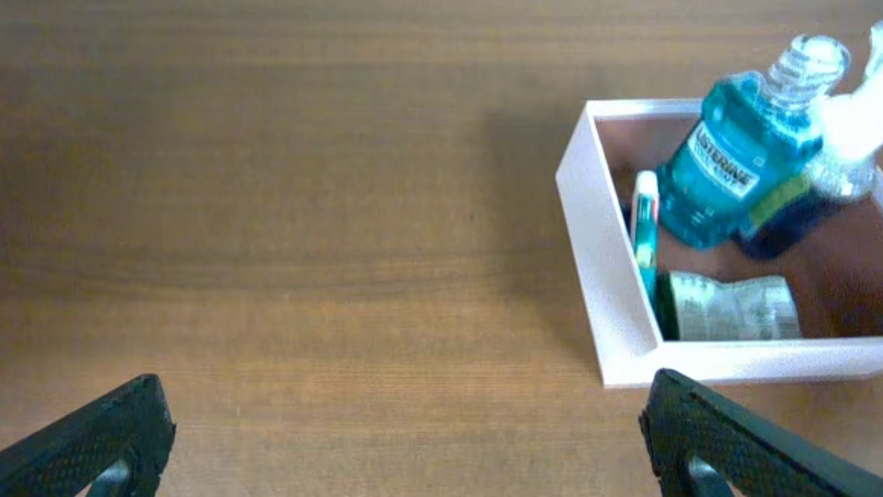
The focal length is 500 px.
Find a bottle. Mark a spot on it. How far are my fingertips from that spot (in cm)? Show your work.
Where the fingertips would meet: pixel (406, 399), depth: about 9.5 cm
Bottle: pixel (753, 142), depth: about 31.9 cm
Ahead = object depth - fingertip depth = 31.9 - 9.5 = 22.4 cm
Right of the fingertips: about 22.4 cm
Down from the fingertips: about -8.7 cm
Distance = sqrt(ahead^2 + right^2 + down^2) = sqrt(22.4^2 + 22.4^2 + (-8.7)^2) = 32.9 cm
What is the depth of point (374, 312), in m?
0.381
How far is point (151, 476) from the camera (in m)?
0.089
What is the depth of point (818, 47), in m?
0.278
